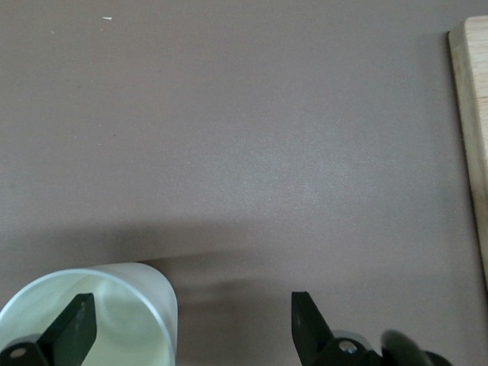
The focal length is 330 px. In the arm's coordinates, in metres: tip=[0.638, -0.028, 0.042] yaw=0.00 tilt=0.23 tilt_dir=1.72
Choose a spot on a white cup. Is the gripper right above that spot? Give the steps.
White cup: pixel (131, 352)
Spot straight below the gripper: (199, 278)
Offset right in the picture ≈ -0.043 m
Offset up in the picture ≈ -0.044 m
Picture right, in the arm's axes = (cos(yaw), sin(yaw)) = (cos(0.00), sin(0.00)) = (1.000, 0.000)
Picture up, in the arm's axes = (-sin(yaw), cos(yaw)) = (0.000, 1.000)
Move = offset right · picture right + offset up · picture up = -0.043 · (1.000, 0.000) + (-0.044) · (0.000, 1.000) = (-0.043, -0.044) m
New position = tip + move = (0.638, -0.028) + (-0.043, -0.044) = (0.595, -0.072) m
Length of the move = √((-0.043)² + (-0.044)²) = 0.062 m
Lined up (within 0.02 m)? 0.062 ≥ 0.02, so no
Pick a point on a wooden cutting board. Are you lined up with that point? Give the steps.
Wooden cutting board: pixel (469, 38)
Spot straight below the gripper: (199, 278)
Offset right in the picture ≈ 0.172 m
Offset up in the picture ≈ 0.146 m
Picture right, in the arm's axes = (cos(yaw), sin(yaw)) = (cos(0.00), sin(0.00)) = (1.000, 0.000)
Picture up, in the arm's axes = (-sin(yaw), cos(yaw)) = (0.000, 1.000)
Move = offset right · picture right + offset up · picture up = 0.172 · (1.000, 0.000) + 0.146 · (0.000, 1.000) = (0.172, 0.146) m
New position = tip + move = (0.638, -0.028) + (0.172, 0.146) = (0.810, 0.118) m
Length of the move = √(0.172² + 0.146²) = 0.226 m
Lined up (within 0.02 m)? 0.226 ≥ 0.02, so no
